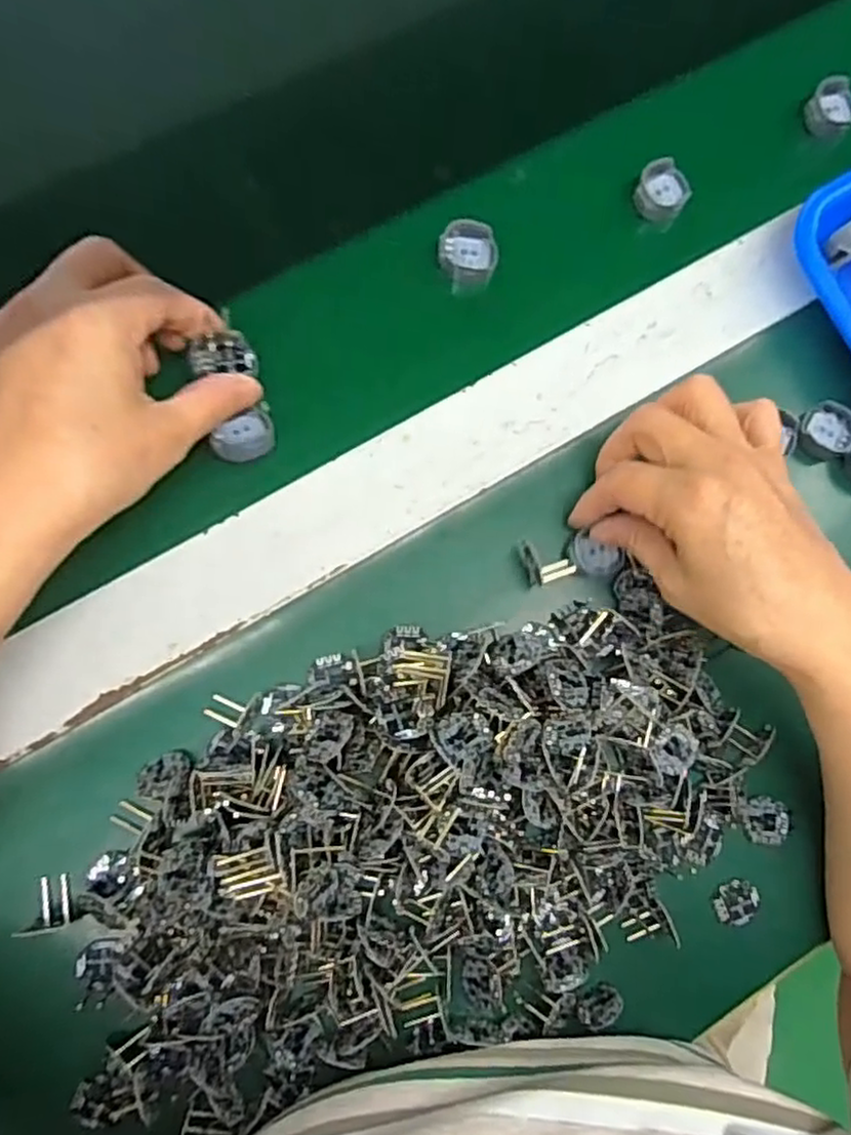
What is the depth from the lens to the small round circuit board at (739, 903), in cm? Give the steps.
Opposite edges: (711, 901), (761, 901)
Real span parallel to the image plane ≈ 2.6 cm
Apparent span = 761 − 711 = 50 px
Focal length ≈ 720 px
Depth = focal length × real span / apparent span = 720 × 2.6 / 50 = 37.4 cm
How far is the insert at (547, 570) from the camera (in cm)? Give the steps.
Opposite edges: (520, 565), (576, 565)
Real span parallel to the image plane ≈ 2.8 cm
Apparent span = 576 − 520 = 56 px
Depth = focal length × real span / apparent span = 720 × 2.8 / 56 = 36.0 cm
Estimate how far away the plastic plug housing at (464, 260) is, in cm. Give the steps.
Opposite edges: (467, 218), (467, 292)
Real span parallel to the image plane ≈ 3.8 cm
Apparent span = 292 − 218 = 74 px
Depth = focal length × real span / apparent span = 720 × 3.8 / 74 = 37.0 cm
